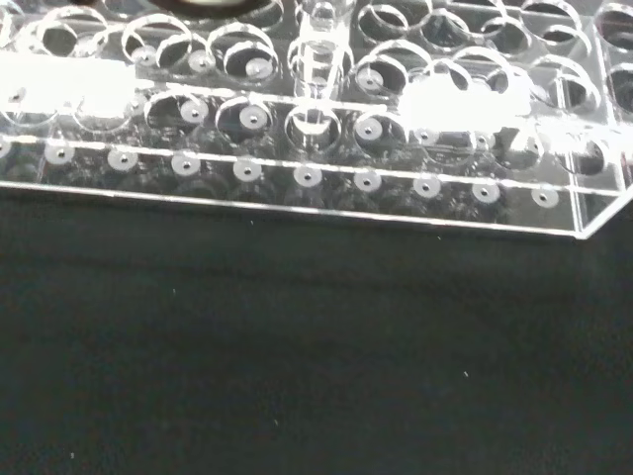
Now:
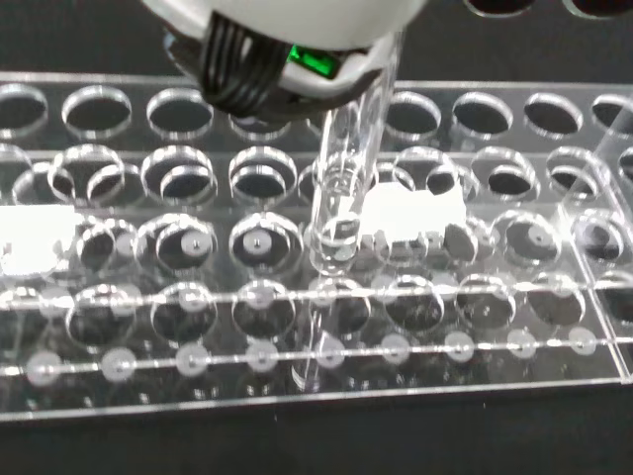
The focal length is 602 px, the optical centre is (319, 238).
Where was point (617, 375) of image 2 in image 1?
[572, 228]
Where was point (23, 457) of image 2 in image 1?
[39, 220]
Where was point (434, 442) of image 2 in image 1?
[388, 260]
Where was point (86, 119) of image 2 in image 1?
out of view
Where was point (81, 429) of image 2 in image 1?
[89, 206]
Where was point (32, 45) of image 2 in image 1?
out of view
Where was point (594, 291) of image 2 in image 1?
[574, 152]
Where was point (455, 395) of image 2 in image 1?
[416, 225]
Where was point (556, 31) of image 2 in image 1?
out of view
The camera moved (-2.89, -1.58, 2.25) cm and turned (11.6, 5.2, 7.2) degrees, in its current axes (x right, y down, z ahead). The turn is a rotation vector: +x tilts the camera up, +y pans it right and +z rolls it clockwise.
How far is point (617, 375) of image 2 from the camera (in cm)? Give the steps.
In image 1: (572, 228)
Lens distortion: small
Without the rotation = (572, 228) rotated by (-11.6, -5.2, -7.2) degrees = (517, 321)
Shift in x = 517 - 617 = -100 px
Pixels from centre = 517 - 319 = 198 px
Depth = (focal length · move right - pixels from centre · move ahead) / shift = (602 · (-2.89) - 198 · 2.25) / (-100) = (-1739.78 - 445.5) / (-100) = -2185.28 / (-100) = 21.9 cm
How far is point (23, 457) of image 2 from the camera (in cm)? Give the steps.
In image 1: (39, 220)
Lens distortion: small
Without the rotation = (39, 220) rotated by (-11.6, -5.2, -7.2) degrees = (-30, 387)
Shift in y = 387 - 457 = -70 px
Pixels from centre = 387 - 238 = 149 px
Depth = (focal length · move down - pixels from centre · move ahead) / shift = (602 · (-1.58) - 149 · 2.25) / (-70) = (-951.16 - 335.25) / (-70) = -1286.41 / (-70) = 18.4 cm
